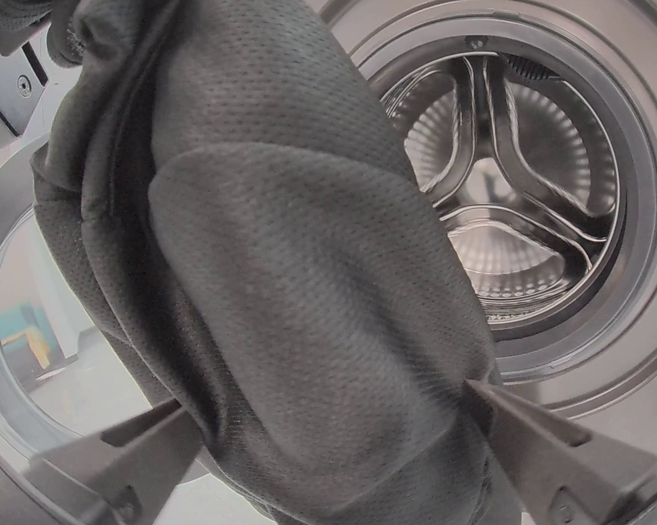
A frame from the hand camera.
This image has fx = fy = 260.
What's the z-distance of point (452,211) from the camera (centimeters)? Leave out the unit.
45.8
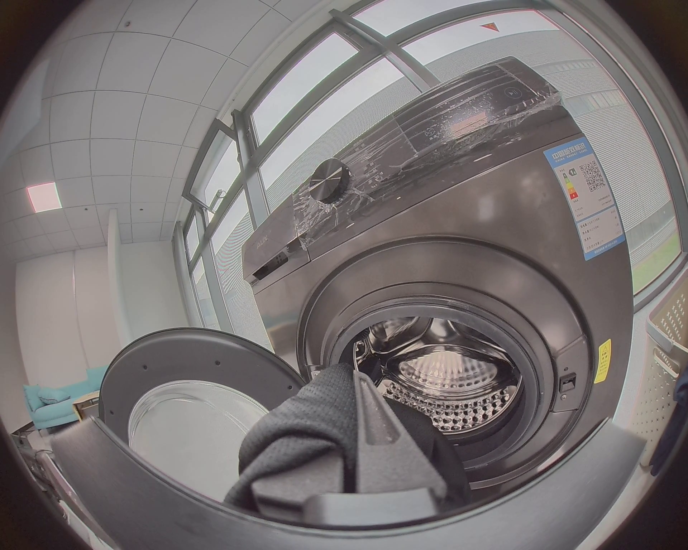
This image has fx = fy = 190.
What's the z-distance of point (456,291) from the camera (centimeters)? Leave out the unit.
18.3
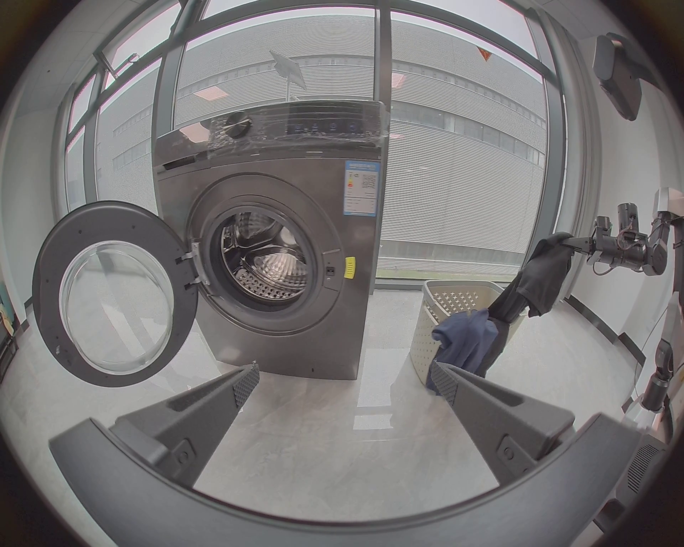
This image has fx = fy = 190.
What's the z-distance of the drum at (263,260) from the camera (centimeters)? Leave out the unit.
76.5
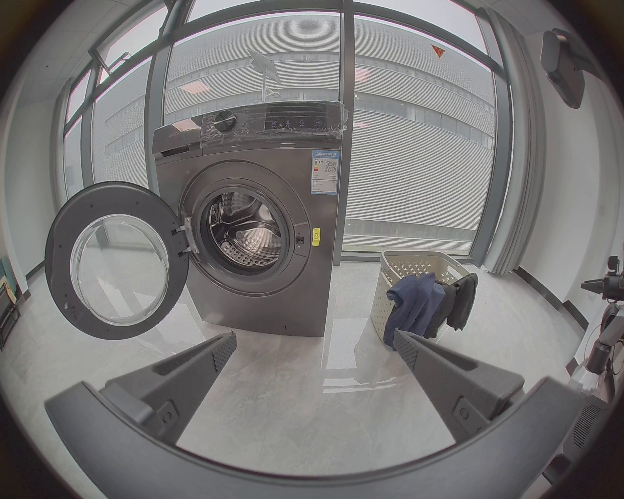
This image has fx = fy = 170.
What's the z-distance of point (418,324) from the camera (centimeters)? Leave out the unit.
49.6
